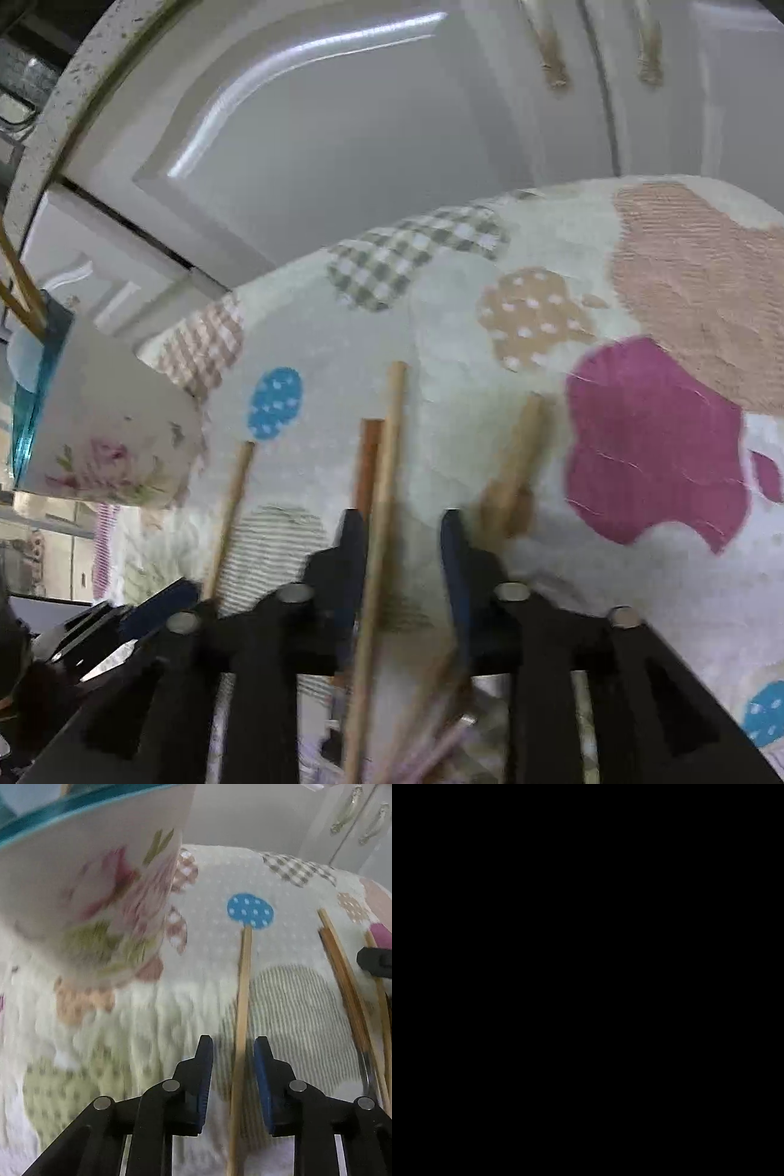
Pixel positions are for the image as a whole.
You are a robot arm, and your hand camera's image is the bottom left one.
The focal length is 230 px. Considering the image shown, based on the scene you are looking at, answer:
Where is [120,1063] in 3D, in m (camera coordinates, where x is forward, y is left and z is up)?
(0.118, 0.044, -0.046)

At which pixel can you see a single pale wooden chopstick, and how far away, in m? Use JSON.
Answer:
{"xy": [243, 1007], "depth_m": 0.139}

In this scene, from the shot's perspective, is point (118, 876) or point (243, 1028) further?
point (243, 1028)

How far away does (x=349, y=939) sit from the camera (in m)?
0.182

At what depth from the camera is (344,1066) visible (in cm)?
12.4

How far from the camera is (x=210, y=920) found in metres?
0.171

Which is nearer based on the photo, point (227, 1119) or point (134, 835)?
point (134, 835)

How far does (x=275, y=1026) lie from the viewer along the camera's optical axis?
0.135 metres

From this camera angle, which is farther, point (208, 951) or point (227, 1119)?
point (208, 951)

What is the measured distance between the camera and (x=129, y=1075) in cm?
11.5

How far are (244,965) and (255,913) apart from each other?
5.4cm

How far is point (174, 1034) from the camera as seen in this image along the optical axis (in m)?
0.129

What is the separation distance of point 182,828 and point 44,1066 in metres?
0.147

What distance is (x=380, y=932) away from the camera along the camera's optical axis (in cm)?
19.7

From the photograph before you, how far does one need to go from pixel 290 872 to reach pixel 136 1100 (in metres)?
0.246

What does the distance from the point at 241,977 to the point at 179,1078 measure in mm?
84

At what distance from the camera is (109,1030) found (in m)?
0.126

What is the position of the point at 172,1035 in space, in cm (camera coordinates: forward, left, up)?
(12.8, 1.4, -3.1)

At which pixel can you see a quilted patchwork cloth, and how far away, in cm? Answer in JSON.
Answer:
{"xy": [291, 1007], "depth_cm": 14.2}
